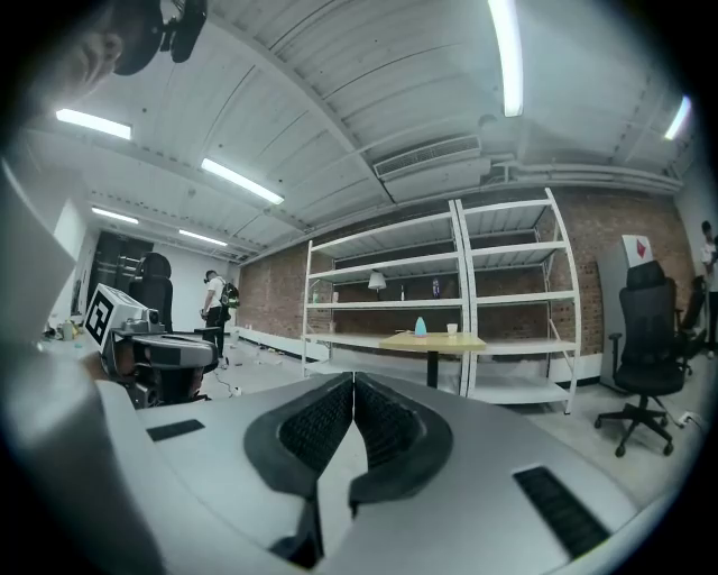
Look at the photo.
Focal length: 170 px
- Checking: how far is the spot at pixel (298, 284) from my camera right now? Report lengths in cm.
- 341 cm
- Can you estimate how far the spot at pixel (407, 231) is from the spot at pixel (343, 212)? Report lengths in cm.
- 175 cm
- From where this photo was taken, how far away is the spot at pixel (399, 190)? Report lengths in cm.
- 210 cm
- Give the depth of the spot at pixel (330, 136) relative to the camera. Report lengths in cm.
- 157 cm
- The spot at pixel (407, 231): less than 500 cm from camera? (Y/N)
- Y
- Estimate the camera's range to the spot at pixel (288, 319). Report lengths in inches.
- 135 in
